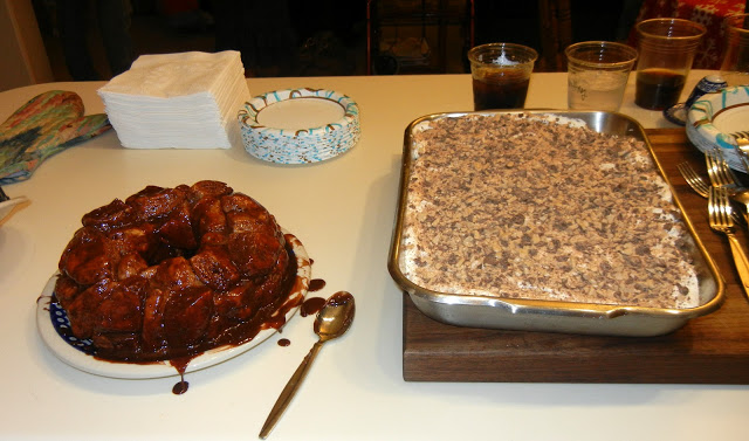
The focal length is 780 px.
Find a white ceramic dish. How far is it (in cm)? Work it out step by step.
Location: (160, 369)
Edges: (50, 350), (296, 308)
Size in the image = √((296 − 50)² + (350 − 308)²) = 250 px
True size ≈ 20.3 cm
Depth = focal length × true size / size in the image = 780 × 20.3 / 250 = 63.3 cm
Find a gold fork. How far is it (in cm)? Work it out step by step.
Location: (706, 188)
Edges: (677, 166), (747, 221)
Size in the image = √((747 − 677)² + (221 − 166)²) = 89 px
True size ≈ 9.0 cm
Depth = focal length × true size / size in the image = 780 × 9.0 / 89 = 78.9 cm
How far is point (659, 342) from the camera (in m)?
0.622
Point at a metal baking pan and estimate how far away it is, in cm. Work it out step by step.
Location: (556, 309)
Edges: (390, 250), (722, 288)
Size in the image = √((722 − 390)² + (288 − 250)²) = 334 px
True size ≈ 25.8 cm
Depth = focal length × true size / size in the image = 780 × 25.8 / 334 = 60.3 cm
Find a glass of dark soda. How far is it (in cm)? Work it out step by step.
Location: (665, 60)
Edges: (650, 109), (677, 19)
Size in the image = √((677 − 650)² + (109 − 19)²) = 94 px
True size ≈ 11.6 cm
Depth = focal length × true size / size in the image = 780 × 11.6 / 94 = 96.3 cm
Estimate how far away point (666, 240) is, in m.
0.669
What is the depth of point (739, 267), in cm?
67.7
